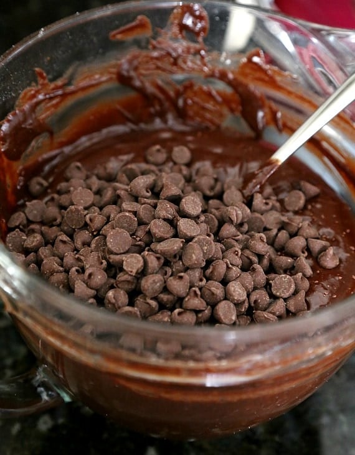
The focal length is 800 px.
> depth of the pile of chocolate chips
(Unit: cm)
Roughly 33 cm.
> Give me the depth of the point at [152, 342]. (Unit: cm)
Roughly 28 cm.
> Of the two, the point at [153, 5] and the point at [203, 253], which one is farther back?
The point at [153, 5].
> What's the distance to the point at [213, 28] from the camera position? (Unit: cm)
Roughly 41 cm.
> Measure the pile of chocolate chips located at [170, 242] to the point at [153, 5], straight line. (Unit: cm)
Roughly 14 cm.
